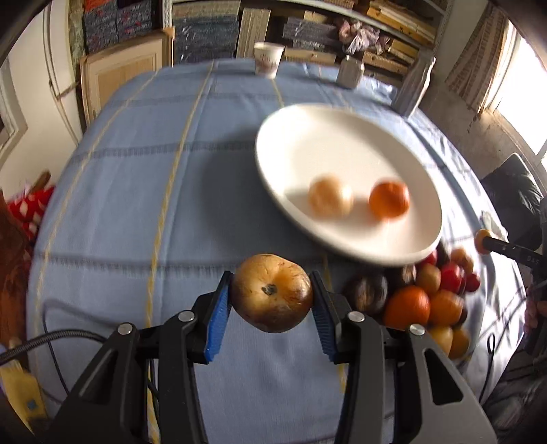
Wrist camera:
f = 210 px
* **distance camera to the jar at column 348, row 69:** 414 mm
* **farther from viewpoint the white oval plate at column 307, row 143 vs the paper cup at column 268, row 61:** the paper cup
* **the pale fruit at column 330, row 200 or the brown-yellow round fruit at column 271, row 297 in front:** the brown-yellow round fruit
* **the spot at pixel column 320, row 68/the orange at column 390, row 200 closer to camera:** the orange at column 390, row 200
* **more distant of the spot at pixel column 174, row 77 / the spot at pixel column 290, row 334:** the spot at pixel column 174, row 77
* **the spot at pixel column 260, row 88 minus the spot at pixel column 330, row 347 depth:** 311 mm
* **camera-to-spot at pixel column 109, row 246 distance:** 167 mm
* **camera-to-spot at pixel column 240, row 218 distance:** 207 mm
